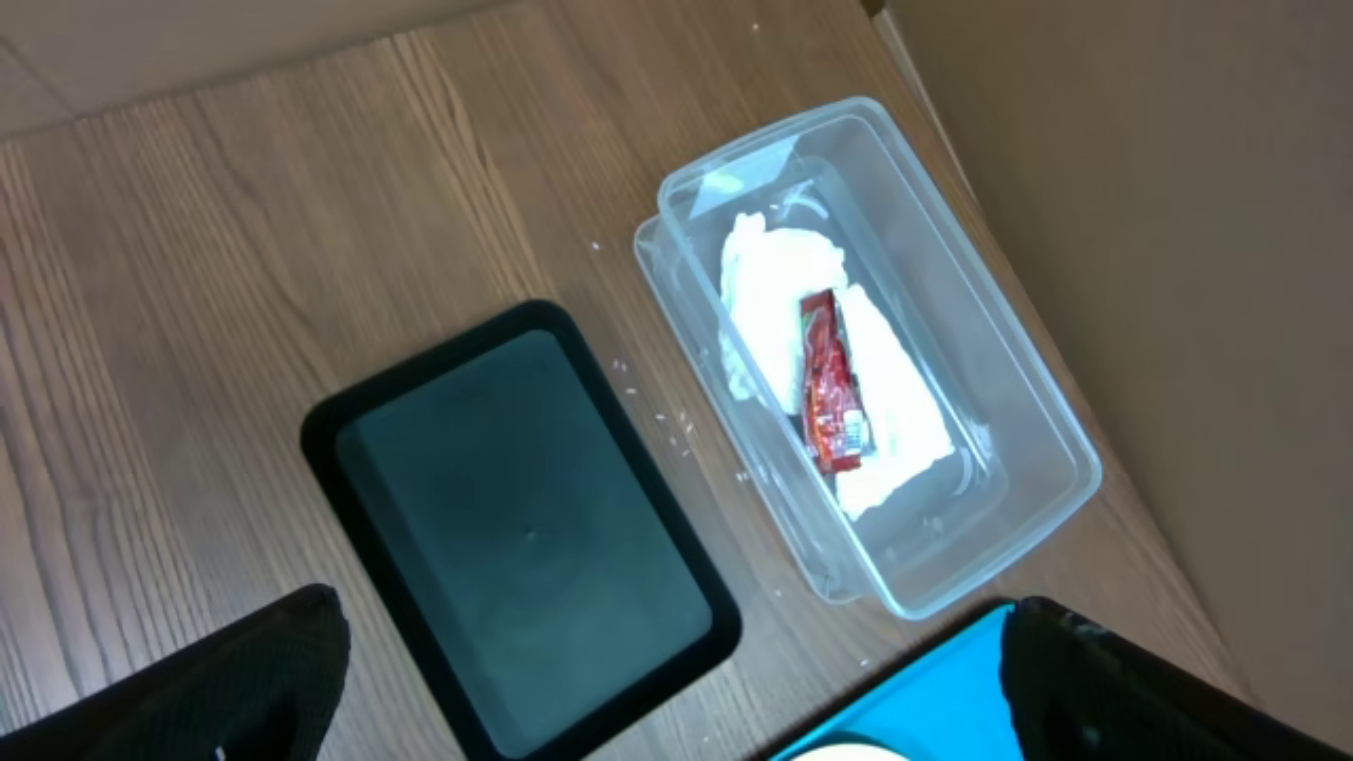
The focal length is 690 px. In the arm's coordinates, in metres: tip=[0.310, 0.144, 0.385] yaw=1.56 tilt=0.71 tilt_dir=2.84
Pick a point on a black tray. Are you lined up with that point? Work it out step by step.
Black tray: pixel (519, 561)
Where the gripper would land if it went straight down: (535, 552)
Offset right in the picture ≈ -0.011 m
Offset up in the picture ≈ -0.006 m
Picture right, in the arm's axes = (cos(yaw), sin(yaw)) = (cos(1.56), sin(1.56)) = (0.011, 1.000)
Picture up, in the arm's axes = (-sin(yaw), cos(yaw)) = (-1.000, 0.011)
Move = offset right × picture right + offset up × picture up = -0.011 × (0.011, 1.000) + (-0.006) × (-1.000, 0.011) = (0.006, -0.011) m
New position = tip + move = (0.310, 0.144) + (0.006, -0.011) = (0.316, 0.133) m
Length of the move = √(0.006² + (-0.011)²) = 0.013 m
Lined up (within 0.02 m)? 0.013 < 0.02, so yes
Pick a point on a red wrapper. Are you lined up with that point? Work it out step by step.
Red wrapper: pixel (829, 381)
Where the gripper would land if it went straight down: (535, 552)
Offset right in the picture ≈ 0.201 m
Offset up in the picture ≈ 0.123 m
Picture right, in the arm's axes = (cos(yaw), sin(yaw)) = (cos(1.56), sin(1.56)) = (0.011, 1.000)
Picture up, in the arm's axes = (-sin(yaw), cos(yaw)) = (-1.000, 0.011)
Move = offset right × picture right + offset up × picture up = 0.201 × (0.011, 1.000) + 0.123 × (-1.000, 0.011) = (-0.121, 0.202) m
New position = tip + move = (0.310, 0.144) + (-0.121, 0.202) = (0.189, 0.346) m
Length of the move = √((-0.121)² + 0.202²) = 0.235 m
Lined up (within 0.02 m)? 0.235 ≥ 0.02, so no
